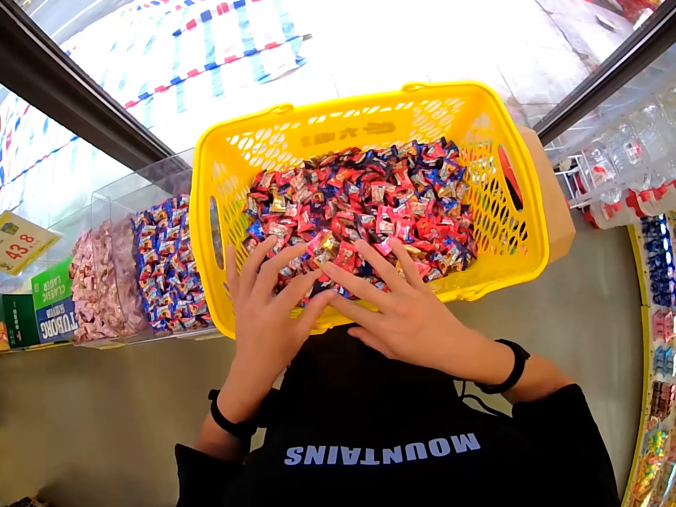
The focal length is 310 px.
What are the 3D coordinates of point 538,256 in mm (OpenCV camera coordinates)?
(281, 5, 365)

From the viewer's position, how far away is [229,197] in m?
0.469

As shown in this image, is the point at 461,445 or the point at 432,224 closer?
the point at 461,445

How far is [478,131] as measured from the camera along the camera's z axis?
17.65 inches

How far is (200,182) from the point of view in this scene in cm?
39.4

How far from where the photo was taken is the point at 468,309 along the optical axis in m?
2.010

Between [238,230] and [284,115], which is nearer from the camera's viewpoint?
[284,115]

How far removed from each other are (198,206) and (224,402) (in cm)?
25.8

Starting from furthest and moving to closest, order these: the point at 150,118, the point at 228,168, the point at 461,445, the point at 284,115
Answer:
the point at 150,118
the point at 228,168
the point at 284,115
the point at 461,445

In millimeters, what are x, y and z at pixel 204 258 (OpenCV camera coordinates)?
(-176, 7, 379)

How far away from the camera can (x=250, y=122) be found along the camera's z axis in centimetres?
40.0

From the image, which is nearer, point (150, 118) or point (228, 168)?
point (228, 168)

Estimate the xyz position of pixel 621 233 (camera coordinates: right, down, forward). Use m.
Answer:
(2.303, -0.153, 1.688)

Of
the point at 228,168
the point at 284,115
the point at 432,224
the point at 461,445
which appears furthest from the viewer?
the point at 432,224

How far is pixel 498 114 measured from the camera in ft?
1.266

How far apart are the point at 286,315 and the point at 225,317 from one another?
12.0 centimetres

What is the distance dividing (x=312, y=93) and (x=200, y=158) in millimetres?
1573

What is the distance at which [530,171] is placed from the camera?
365mm

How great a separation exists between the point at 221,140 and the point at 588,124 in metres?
1.903

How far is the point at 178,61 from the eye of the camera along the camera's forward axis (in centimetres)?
183.6

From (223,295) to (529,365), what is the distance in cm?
41.1

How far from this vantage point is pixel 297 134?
45.2 cm

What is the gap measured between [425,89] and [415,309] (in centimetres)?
31.1
